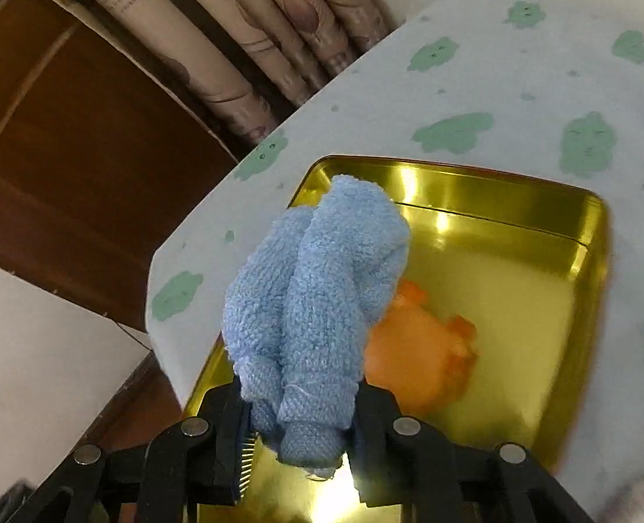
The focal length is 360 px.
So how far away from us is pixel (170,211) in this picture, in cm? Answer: 77.1 cm
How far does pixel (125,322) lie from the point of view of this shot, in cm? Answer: 84.9 cm
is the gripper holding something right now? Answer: yes, it's got something pinched between its jaws.
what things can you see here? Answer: a blue towel, a shiny gold tray, an orange object, a patterned tablecloth, a curtain and black gripper jaws
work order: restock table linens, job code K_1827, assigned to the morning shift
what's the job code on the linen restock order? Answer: K_1827
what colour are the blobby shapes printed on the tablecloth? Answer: they're green.
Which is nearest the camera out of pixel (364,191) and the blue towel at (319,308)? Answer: the blue towel at (319,308)
